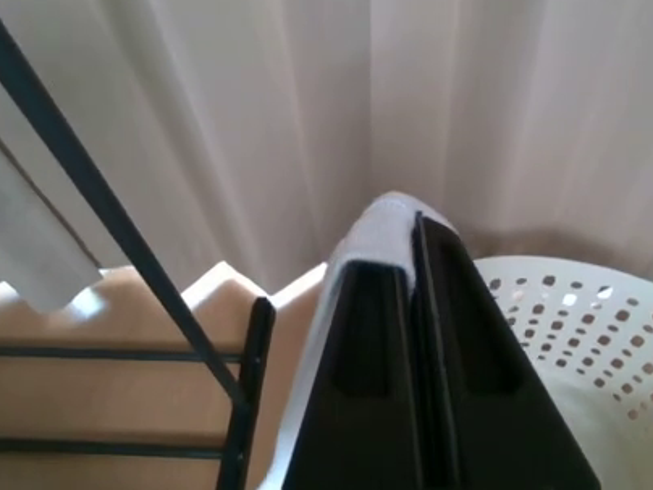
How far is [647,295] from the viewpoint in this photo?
644 mm

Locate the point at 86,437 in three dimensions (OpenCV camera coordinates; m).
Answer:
(-0.412, 0.332, 0.926)

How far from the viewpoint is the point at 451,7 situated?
1.898ft

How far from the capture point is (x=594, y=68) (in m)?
0.594

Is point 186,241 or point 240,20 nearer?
point 240,20

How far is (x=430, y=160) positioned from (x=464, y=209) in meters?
0.117

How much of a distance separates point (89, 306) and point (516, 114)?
0.896m

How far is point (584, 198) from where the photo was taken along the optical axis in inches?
30.16

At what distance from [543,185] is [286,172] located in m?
0.392

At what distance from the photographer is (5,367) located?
1.030 meters

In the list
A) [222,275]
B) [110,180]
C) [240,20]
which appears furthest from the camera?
[222,275]

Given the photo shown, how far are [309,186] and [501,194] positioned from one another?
31.1cm

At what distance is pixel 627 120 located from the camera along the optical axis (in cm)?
64.5

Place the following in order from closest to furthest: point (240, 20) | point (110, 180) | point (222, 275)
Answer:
point (240, 20) → point (110, 180) → point (222, 275)

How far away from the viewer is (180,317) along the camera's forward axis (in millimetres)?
665

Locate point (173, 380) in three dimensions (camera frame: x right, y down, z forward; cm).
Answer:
(-27.8, 24.9, 97.8)

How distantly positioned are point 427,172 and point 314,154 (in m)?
0.174

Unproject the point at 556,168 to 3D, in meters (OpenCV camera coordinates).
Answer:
(0.329, -0.109, 0.727)

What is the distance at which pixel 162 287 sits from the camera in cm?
61.4

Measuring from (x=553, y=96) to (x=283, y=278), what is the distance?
589 millimetres

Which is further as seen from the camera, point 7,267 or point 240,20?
point 7,267

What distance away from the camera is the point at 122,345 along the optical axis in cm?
103.4

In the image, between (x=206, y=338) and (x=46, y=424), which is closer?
(x=206, y=338)
